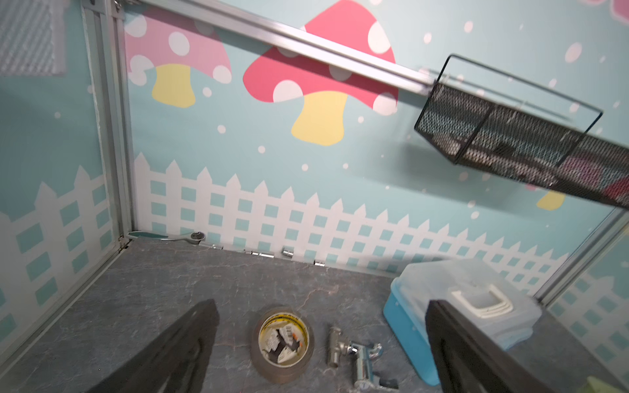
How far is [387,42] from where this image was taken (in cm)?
39.5

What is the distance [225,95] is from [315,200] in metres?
0.27

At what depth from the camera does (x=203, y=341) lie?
87 millimetres

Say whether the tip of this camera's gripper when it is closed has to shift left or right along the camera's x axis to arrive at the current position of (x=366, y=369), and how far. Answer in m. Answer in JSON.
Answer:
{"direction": "right", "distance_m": 0.075}

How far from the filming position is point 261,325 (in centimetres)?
35.7

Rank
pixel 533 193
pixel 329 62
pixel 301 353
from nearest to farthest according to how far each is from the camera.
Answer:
pixel 301 353, pixel 329 62, pixel 533 193

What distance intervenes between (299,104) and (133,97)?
0.986 feet

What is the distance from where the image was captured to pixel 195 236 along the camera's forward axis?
51.0 centimetres

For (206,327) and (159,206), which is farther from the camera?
(159,206)

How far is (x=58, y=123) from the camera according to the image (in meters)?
0.32

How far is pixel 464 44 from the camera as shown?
40.7cm

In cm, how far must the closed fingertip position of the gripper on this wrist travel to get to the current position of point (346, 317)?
39.4

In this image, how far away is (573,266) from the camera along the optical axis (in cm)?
66.1

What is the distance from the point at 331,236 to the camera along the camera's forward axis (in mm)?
563

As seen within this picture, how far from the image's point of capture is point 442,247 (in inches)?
23.98

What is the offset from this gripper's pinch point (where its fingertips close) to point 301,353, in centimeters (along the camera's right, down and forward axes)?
(-2.5, 18.7, 24.6)

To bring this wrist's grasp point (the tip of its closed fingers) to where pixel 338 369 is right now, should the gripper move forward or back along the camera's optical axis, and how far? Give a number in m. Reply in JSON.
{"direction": "forward", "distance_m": 0.259}

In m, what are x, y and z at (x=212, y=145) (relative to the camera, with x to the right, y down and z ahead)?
(-0.211, -0.084, 0.444)

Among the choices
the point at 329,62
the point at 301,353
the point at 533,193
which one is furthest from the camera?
the point at 533,193

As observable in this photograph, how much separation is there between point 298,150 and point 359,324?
35.0 centimetres

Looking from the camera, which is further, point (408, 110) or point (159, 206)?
point (159, 206)

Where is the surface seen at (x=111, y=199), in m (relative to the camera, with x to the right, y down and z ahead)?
(-0.412, 0.018, 0.440)

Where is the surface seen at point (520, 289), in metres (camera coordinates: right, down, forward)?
(0.660, 0.301, 0.714)

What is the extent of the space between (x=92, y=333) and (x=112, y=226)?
0.23 metres

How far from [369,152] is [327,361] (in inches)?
14.66

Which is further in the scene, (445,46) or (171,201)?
(171,201)

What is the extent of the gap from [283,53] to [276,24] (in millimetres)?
49
